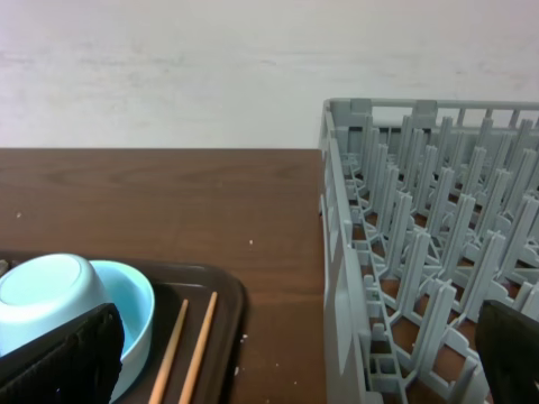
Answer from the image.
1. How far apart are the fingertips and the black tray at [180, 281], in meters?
0.270m
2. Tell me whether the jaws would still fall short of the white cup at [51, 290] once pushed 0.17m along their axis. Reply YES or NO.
NO
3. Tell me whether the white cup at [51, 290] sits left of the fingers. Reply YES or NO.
YES
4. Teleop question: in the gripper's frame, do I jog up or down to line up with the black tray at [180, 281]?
down
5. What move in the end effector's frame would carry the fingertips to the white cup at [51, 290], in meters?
0.141m left / 0.065m down / 0.098m forward
